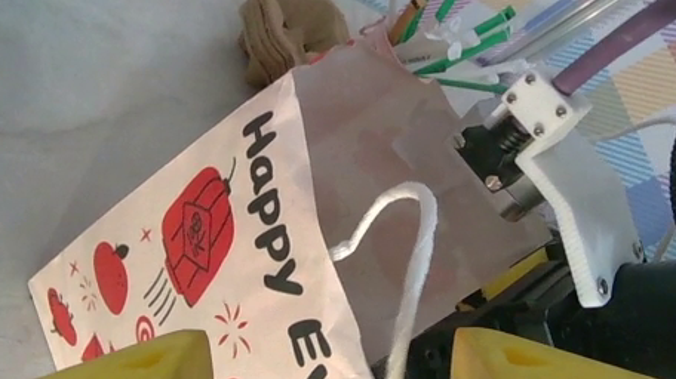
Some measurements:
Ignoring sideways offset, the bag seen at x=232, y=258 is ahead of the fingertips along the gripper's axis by 11.2 cm.
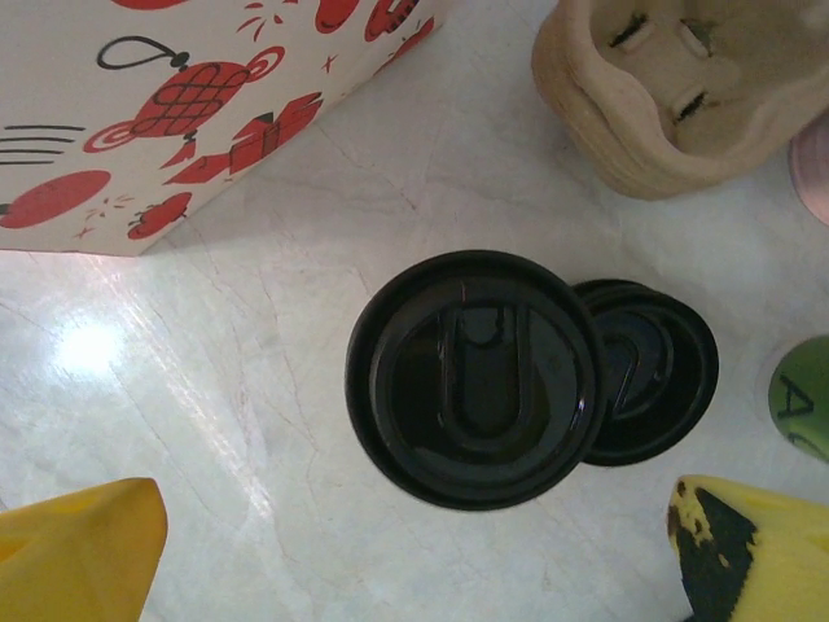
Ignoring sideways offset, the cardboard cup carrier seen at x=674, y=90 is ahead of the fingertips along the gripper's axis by 19.1 cm.
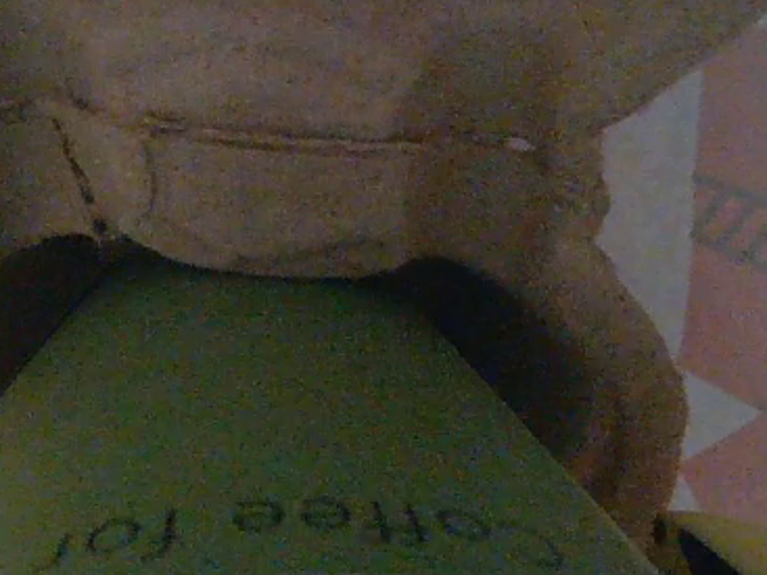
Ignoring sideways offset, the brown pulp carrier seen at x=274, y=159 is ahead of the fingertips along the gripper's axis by 1.4 cm.
